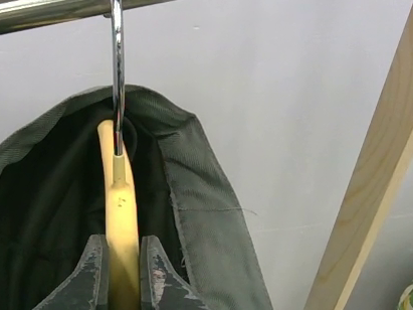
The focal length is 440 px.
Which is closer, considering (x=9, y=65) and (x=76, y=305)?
(x=76, y=305)

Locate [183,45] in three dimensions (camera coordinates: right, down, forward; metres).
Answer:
(-0.020, -0.084, 0.346)

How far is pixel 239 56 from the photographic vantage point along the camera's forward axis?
1.196 feet

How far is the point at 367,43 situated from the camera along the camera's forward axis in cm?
38.8

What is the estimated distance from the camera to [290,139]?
0.423 meters

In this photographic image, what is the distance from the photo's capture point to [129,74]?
1.137 ft

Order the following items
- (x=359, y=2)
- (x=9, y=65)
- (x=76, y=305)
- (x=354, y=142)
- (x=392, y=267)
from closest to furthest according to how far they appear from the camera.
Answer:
(x=76, y=305) → (x=9, y=65) → (x=359, y=2) → (x=354, y=142) → (x=392, y=267)

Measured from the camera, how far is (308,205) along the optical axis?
18.84 inches

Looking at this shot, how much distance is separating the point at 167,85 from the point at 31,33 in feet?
0.370

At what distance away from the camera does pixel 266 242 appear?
497mm

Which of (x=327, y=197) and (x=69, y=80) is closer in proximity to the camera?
(x=69, y=80)

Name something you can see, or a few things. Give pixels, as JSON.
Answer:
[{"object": "wooden hanger", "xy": [120, 190]}, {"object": "grey-green skirt", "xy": [209, 231]}]

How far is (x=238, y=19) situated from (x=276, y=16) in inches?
1.19

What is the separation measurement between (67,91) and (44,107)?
24mm

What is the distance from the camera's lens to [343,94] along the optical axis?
1.347 ft

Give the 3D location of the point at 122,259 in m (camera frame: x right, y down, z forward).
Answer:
(-0.023, 0.028, 0.114)

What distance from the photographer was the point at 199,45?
13.78 inches

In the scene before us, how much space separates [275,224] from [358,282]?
18.0 centimetres
